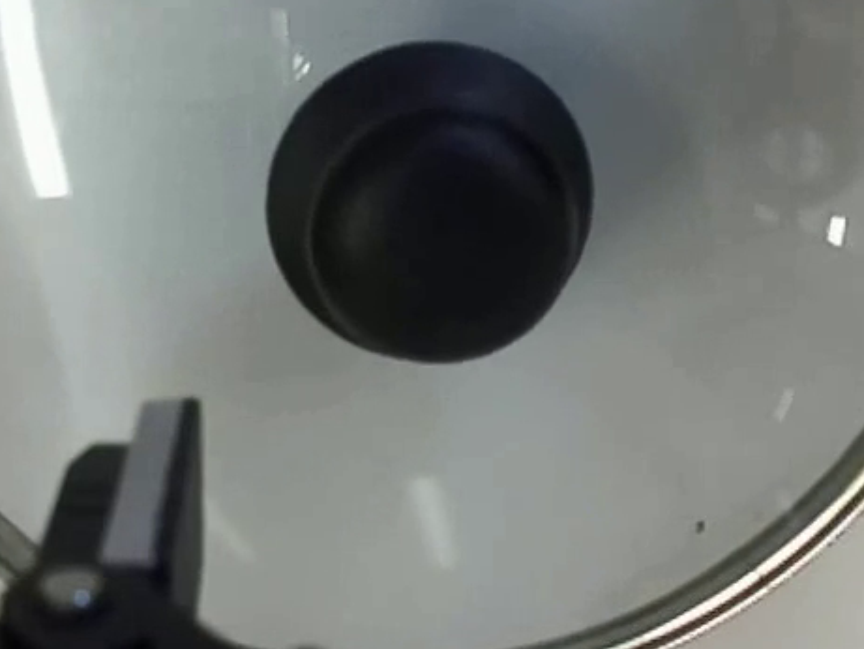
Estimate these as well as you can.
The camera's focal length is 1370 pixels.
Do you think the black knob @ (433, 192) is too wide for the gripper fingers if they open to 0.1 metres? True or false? false
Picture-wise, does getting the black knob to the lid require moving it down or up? up
